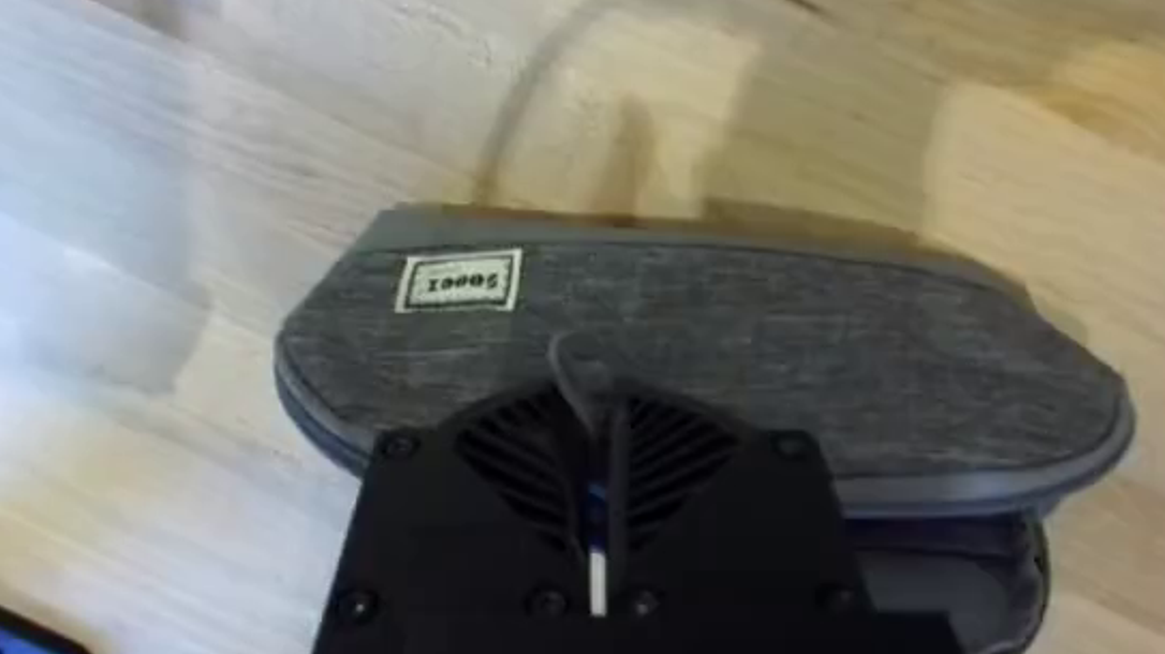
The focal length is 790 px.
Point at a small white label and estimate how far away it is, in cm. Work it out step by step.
Position in the image: (458, 281)
Endpoints: (401, 282), (517, 279)
Span in the image = sqrt((517 - 401)^2 + (282 - 279)^2) = 116 px
Actual span: about 3.4 cm
Depth = focal length * actual span / span in the image = 790 * 3.4 / 116 = 23.2 cm
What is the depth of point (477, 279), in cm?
22.8
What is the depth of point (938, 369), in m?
0.21
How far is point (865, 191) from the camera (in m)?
0.25
